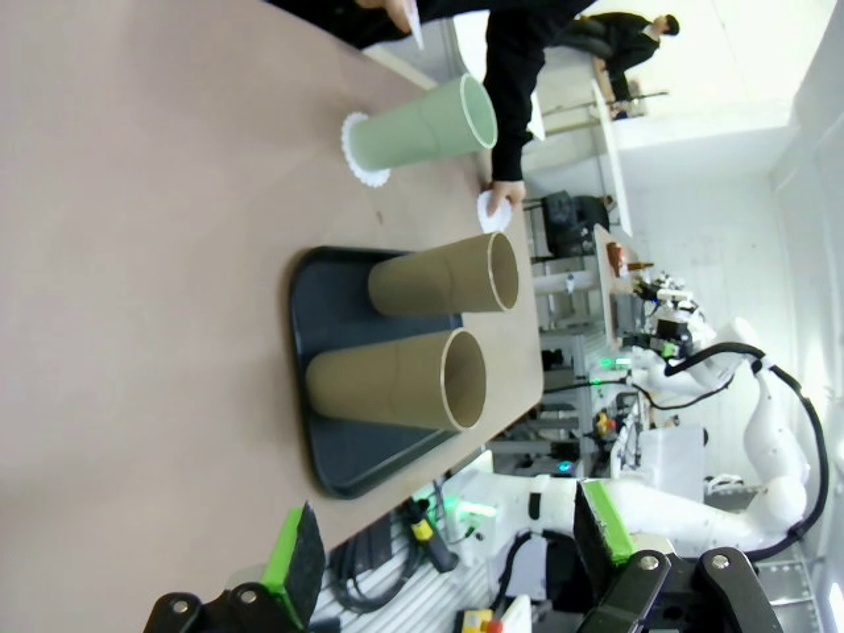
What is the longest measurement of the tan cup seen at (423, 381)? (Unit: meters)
Roughly 0.167 m.
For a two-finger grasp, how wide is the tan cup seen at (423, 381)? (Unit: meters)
Roughly 0.071 m.
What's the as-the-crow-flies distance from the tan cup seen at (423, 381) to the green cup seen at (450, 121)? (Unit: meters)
Roughly 0.275 m.
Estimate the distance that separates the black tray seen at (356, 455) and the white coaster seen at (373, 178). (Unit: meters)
Roughly 0.332 m.
